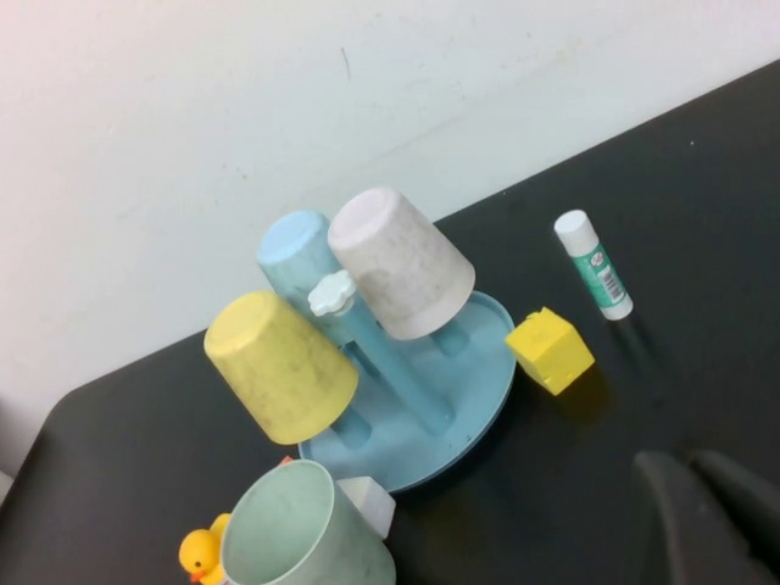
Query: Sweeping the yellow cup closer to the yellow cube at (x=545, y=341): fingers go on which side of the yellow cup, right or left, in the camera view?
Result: Left
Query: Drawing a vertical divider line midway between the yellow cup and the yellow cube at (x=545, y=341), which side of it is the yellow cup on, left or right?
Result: Left
